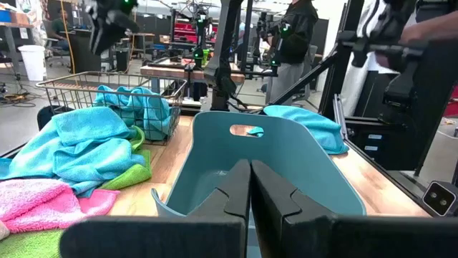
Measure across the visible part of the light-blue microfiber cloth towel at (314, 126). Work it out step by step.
Actual size ≈ 21.1 cm
Opposite edges: (281, 105), (348, 148)
Size in the image = √((348 - 281)² + (148 - 105)²) = 80 px
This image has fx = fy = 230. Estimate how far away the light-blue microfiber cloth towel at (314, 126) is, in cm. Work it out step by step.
Distance from the camera = focal length · actual size / size in the image = 230 · 21.1 / 80 = 60.7 cm
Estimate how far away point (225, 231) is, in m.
0.03
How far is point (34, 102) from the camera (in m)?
3.46
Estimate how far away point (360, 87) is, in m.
3.31
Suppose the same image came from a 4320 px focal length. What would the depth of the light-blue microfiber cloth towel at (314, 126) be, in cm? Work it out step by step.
Distance from the camera = focal length · actual size / size in the image = 4320 · 21.1 / 80 = 1139.4 cm
